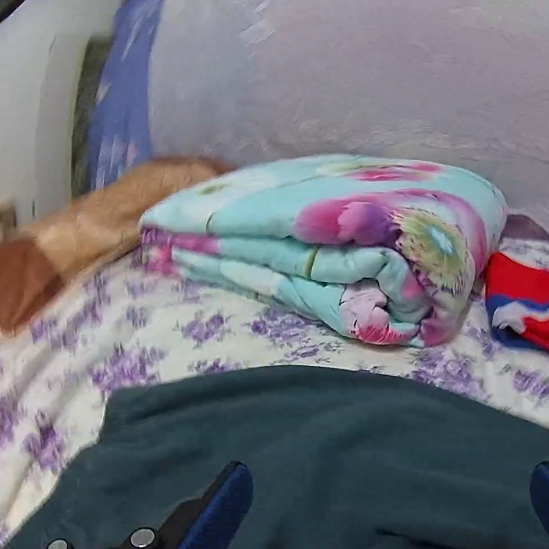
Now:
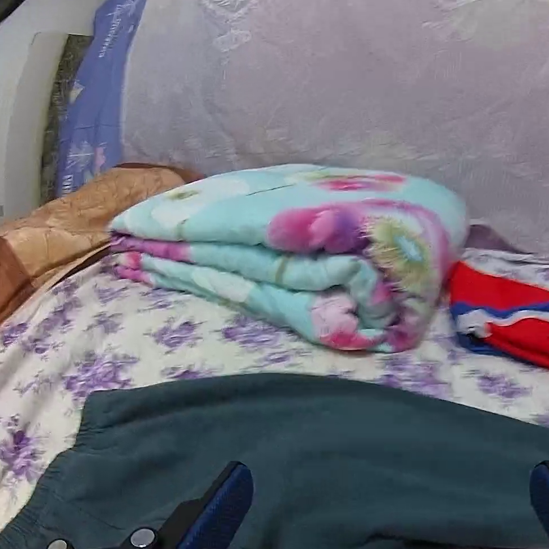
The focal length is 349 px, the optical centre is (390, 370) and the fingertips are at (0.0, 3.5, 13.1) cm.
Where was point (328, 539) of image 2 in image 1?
[339, 540]
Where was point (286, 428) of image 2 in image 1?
[305, 424]
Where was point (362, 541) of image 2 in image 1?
[374, 544]
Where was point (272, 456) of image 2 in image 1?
[289, 454]
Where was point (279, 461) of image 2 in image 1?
[295, 459]
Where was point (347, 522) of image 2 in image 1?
[358, 523]
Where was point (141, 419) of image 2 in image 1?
[163, 413]
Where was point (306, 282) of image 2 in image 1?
[336, 275]
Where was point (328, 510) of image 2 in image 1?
[340, 510]
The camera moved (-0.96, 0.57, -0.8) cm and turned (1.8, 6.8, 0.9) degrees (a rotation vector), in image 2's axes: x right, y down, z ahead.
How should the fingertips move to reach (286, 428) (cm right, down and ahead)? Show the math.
Same point in image 1: (305, 424)
Lens distortion: too large to triangulate
Estimated depth ≈ 20.7 cm
Right of the camera ≈ -6.4 cm
Down from the camera ≈ 3.5 cm
Offset = (right, down, depth) − fingertips = (-6.4, 3.5, 20.7) − (0.0, 3.5, 13.1) = (-6.4, 0.0, 7.6) cm
Between the fingers? no
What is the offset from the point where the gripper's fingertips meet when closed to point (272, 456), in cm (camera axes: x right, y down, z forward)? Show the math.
Same point in image 1: (289, 454)
Lens distortion: too large to triangulate
Estimated depth ≈ 18.8 cm
Right of the camera ≈ -6.8 cm
Down from the camera ≈ 4.9 cm
Offset = (right, down, depth) − fingertips = (-6.8, 4.9, 18.8) − (0.0, 3.5, 13.1) = (-6.8, 1.4, 5.7) cm
Between the fingers? no
